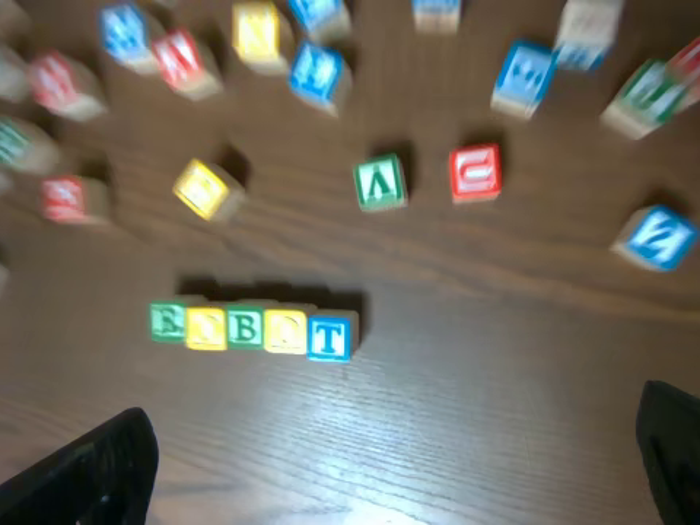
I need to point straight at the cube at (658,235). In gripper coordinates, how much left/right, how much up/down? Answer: In the end effector's frame, pointing the fingers straight at the cube at (658,235) calls for a shift of 6.5 in to the right and 1.3 in down.
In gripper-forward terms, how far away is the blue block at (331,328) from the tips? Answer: 8.0 in more.
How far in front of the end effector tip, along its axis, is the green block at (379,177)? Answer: About 9.2 in along the axis.
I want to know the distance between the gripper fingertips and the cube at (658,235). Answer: The fingertips are 10.1 in from the cube at (658,235).
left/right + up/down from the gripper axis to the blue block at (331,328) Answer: The alignment correction needed for the blue block at (331,328) in the end effector's frame is 1.3 in to the left and 4.2 in down.
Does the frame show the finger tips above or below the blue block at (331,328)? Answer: In the frame, the finger tips are below the blue block at (331,328).
